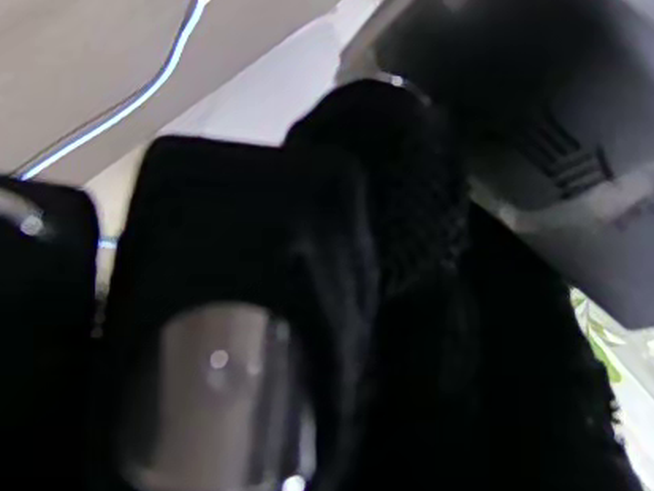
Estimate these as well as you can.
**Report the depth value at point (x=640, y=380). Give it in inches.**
28.6 in.

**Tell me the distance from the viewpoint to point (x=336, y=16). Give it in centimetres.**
68.5 cm.

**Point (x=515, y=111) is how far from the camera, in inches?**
4.0 in.

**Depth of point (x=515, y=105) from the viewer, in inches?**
3.9 in.

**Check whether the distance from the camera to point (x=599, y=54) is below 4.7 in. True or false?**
True.

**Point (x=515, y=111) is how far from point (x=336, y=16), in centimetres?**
60.8 cm.

